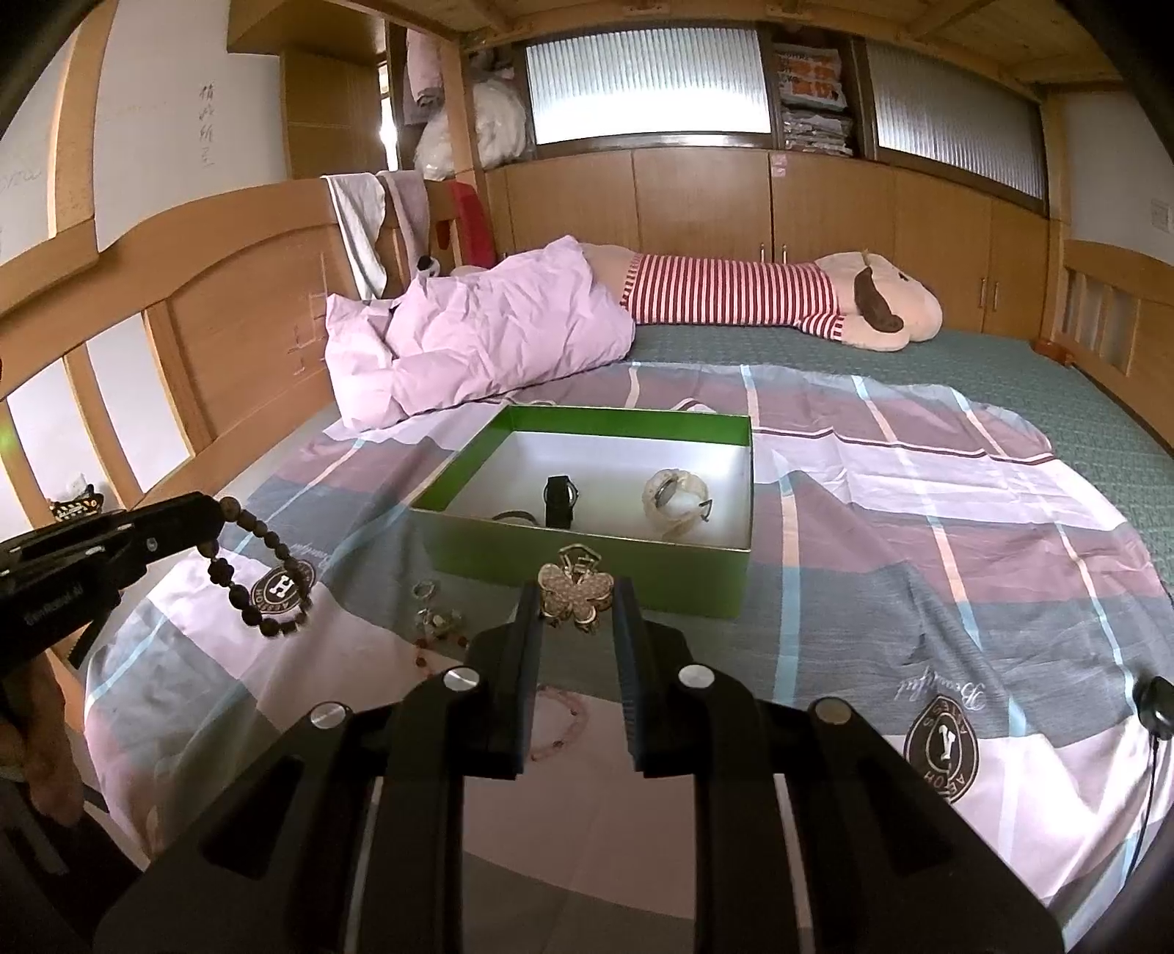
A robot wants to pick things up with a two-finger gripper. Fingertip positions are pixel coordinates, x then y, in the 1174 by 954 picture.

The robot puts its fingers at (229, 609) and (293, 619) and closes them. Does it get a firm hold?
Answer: Yes

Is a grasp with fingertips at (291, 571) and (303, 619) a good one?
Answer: No

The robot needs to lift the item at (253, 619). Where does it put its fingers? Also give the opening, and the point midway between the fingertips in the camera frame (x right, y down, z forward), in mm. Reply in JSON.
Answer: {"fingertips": [[231, 627], [276, 599]], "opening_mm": 28, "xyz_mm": [-149, 62, 160]}

